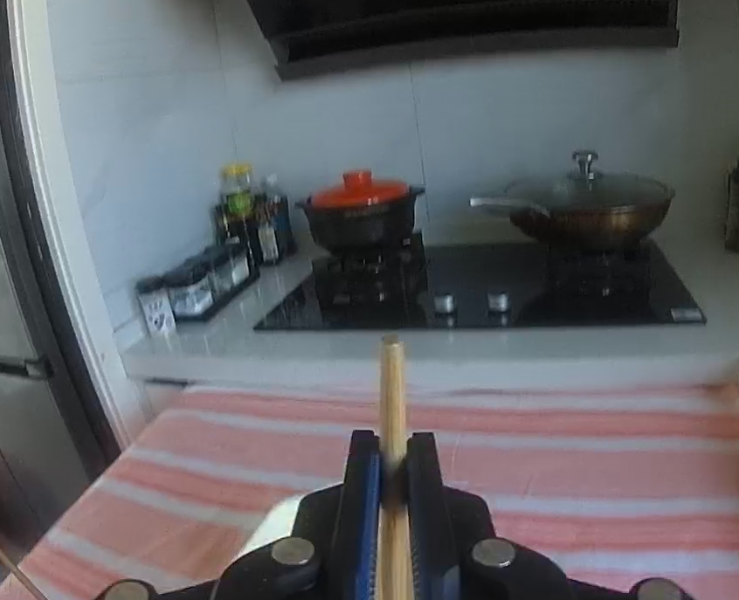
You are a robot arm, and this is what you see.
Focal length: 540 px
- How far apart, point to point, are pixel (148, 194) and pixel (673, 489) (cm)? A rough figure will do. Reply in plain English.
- Pixel (148, 194) and pixel (673, 489) are 103 cm apart.
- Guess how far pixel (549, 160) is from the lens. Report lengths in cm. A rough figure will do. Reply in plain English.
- Pixel (549, 160) has a depth from the camera of 114 cm.
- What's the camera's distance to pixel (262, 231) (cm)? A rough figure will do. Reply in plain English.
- From the lens, pixel (262, 231) is about 127 cm away.
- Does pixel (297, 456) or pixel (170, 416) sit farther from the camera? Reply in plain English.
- Of the pair pixel (297, 456) and pixel (170, 416), the one farther out is pixel (170, 416).
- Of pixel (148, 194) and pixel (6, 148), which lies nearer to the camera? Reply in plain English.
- Of the two, pixel (148, 194) and pixel (6, 148), the one nearest the camera is pixel (6, 148).
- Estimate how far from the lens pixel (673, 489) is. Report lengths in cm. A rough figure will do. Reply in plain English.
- Pixel (673, 489) is at a depth of 48 cm.
